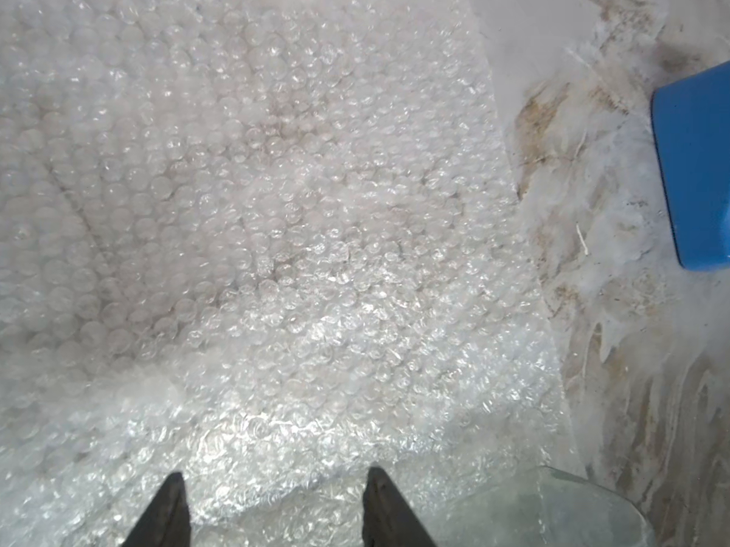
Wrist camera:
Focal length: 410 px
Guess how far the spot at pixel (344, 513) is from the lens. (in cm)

19.3 centimetres

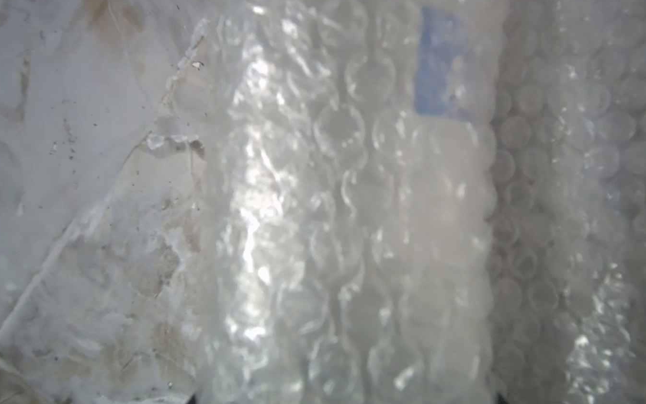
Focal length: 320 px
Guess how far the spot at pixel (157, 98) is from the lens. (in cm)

14.6 centimetres

